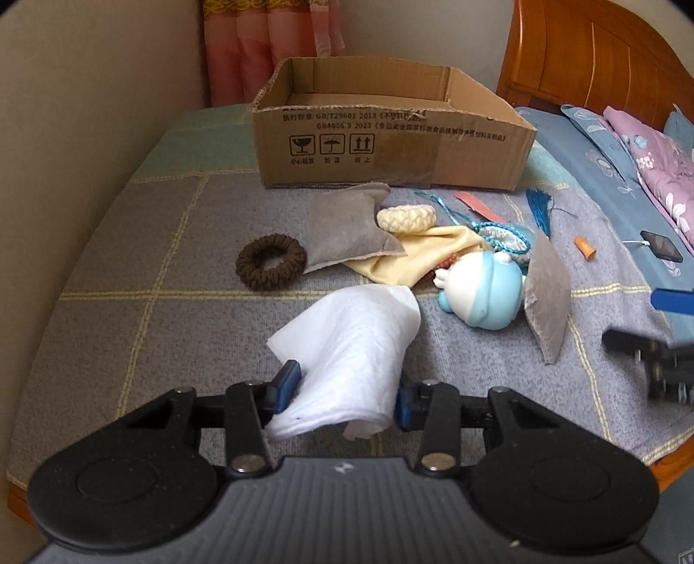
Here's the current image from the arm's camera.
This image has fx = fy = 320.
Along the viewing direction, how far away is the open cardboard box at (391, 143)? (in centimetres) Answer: Maybe 24.5 cm.
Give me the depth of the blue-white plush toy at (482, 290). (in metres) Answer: It's 0.164 m away.
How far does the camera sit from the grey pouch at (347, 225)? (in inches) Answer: 8.4 in from the camera.
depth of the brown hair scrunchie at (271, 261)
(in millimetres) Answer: I'd estimate 220 mm.
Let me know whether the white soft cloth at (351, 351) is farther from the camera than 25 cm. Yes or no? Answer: no
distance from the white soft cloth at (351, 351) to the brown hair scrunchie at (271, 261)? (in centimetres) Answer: Estimated: 11.3 cm.
